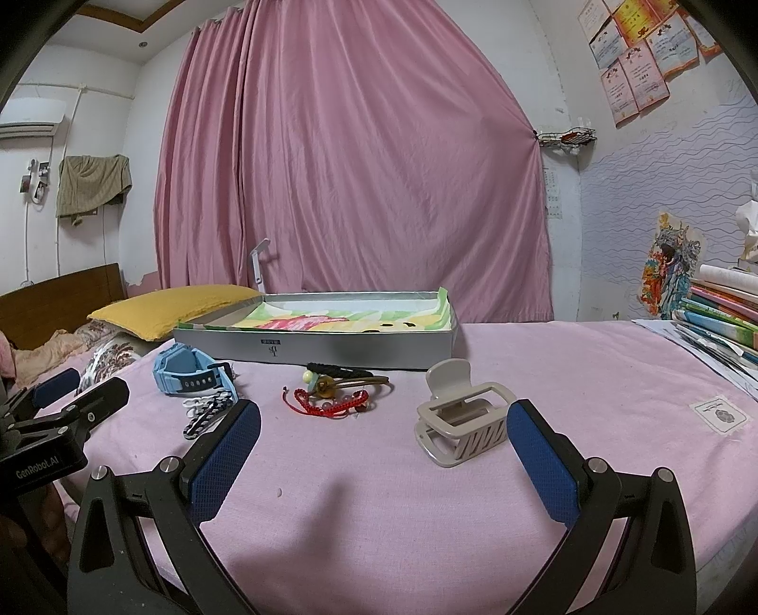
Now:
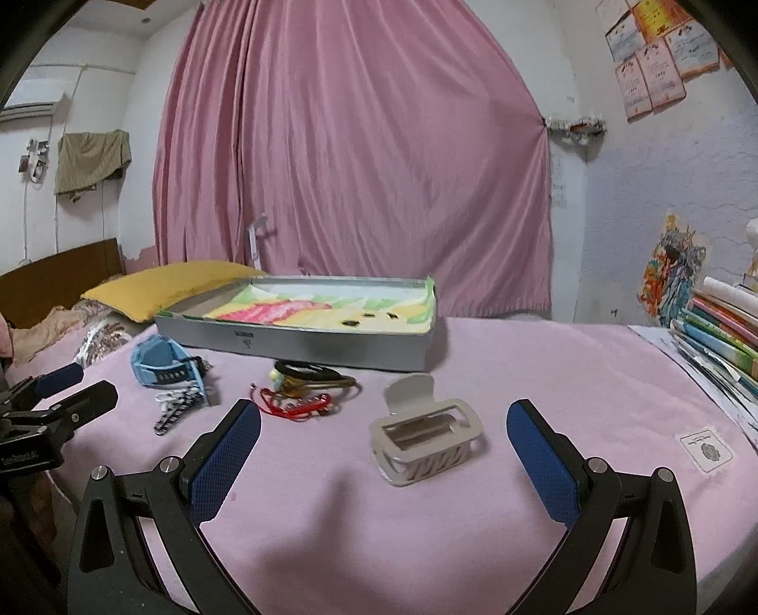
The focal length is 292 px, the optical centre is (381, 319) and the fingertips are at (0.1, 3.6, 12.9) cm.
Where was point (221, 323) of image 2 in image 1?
[246, 332]
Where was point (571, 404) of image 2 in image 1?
[585, 387]
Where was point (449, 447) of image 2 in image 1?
[494, 421]
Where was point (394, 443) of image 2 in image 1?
[444, 421]
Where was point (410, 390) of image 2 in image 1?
[450, 375]
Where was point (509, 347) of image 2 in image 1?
[521, 345]
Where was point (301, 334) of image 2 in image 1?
[330, 337]
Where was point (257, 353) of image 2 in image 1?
[282, 360]
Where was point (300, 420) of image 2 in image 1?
[338, 417]
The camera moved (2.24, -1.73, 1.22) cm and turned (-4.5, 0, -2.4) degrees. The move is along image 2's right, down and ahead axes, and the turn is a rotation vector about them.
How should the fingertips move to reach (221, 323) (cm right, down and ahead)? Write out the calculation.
In image 1: (246, 332)
Lens distortion: too large to triangulate
Depth by eye ≈ 25.1 cm
Right of the camera ≈ -15.5 cm
Down from the camera ≈ 0.4 cm
Offset = (right, down, depth) − fingertips = (-15.5, 0.4, 25.1) − (0.1, 3.6, 12.9) = (-15.6, -3.2, 12.2) cm
Between the fingers? no
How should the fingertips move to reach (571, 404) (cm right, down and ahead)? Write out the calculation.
In image 1: (585, 387)
Lens distortion: significant, but it mostly cancels in the depth
Corrected for the turn = (585, 387) rotated by (4.5, 0, 2.4) degrees = (579, 372)
Parallax in y = 372 − 404 = -32 px
Pixels from centre = 372 − 319 = 53 px
Depth = (focal length × move down − pixels from centre × move ahead) ÷ parallax = (292 × (-1.73) − 53 × 1.22) ÷ (-32) = (-505.16 − 64.66) ÷ (-32) = -569.82 ÷ (-32) = 17.8 cm
Right of the camera ≈ 14.2 cm
Down from the camera ≈ 6.3 cm
Offset = (right, down, depth) − fingertips = (14.2, 6.3, 17.8) − (0.1, 3.6, 12.9) = (14.1, 2.7, 4.9) cm
Between the fingers? no
